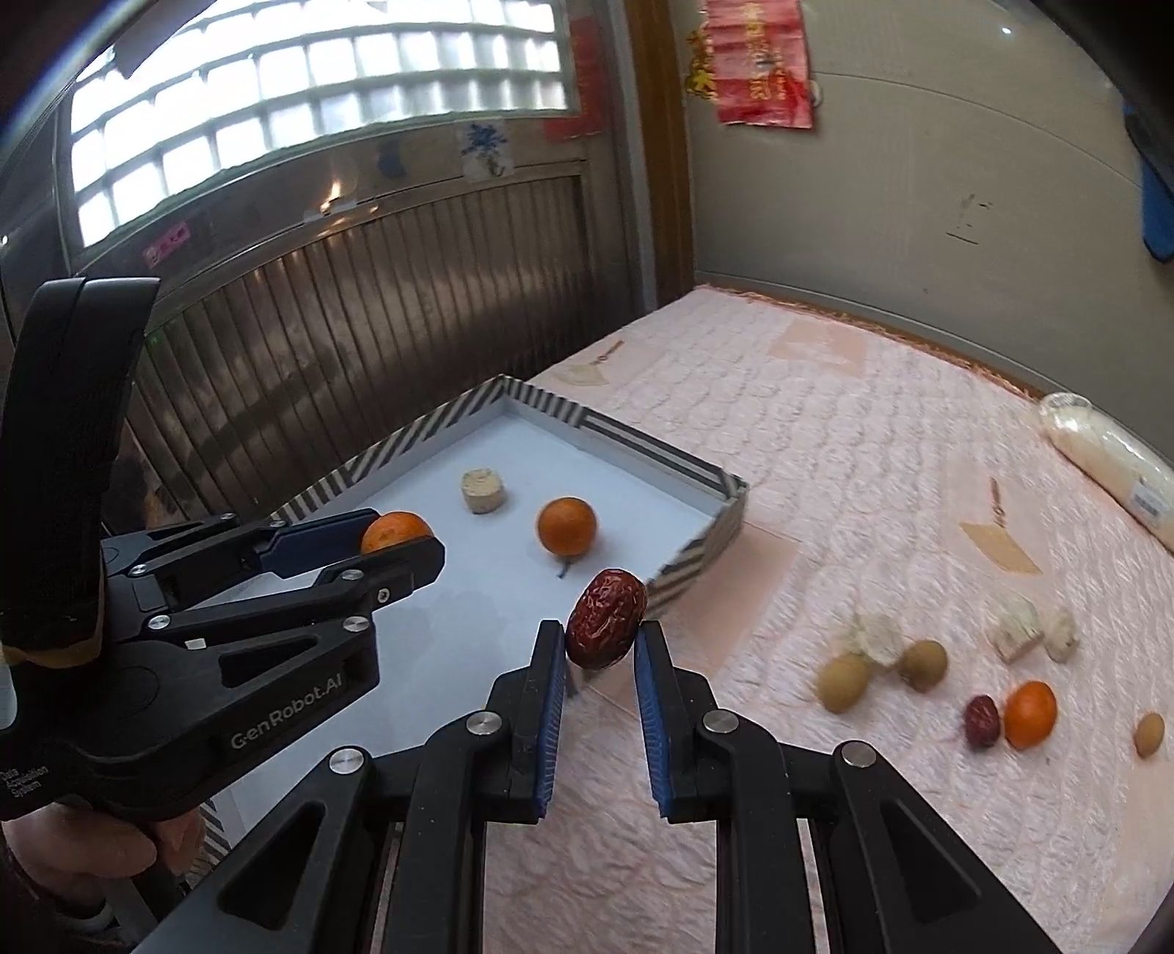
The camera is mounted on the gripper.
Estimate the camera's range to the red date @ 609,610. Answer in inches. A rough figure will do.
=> Approximately 5 in.
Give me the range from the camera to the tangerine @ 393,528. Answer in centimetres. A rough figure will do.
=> 16 cm, roughly.
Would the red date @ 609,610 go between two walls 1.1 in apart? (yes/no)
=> yes
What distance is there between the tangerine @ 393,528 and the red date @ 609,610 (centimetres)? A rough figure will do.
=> I'd say 10 cm.
